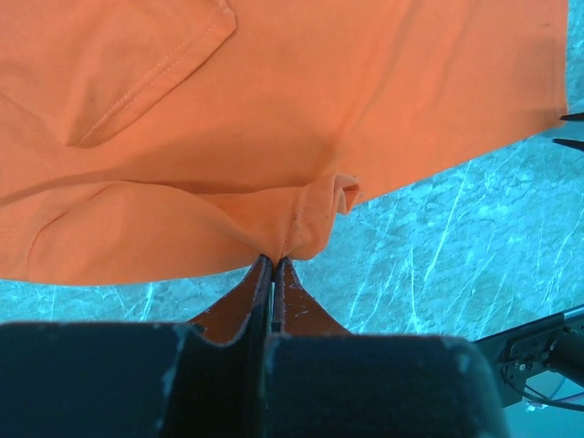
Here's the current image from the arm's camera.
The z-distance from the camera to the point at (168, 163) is 0.27 m.
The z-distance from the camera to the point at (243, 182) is 0.29 m.
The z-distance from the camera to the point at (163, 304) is 0.29 m.
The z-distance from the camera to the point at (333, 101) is 0.30 m.
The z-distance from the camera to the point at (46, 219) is 0.24 m.
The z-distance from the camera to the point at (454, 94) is 0.35 m.
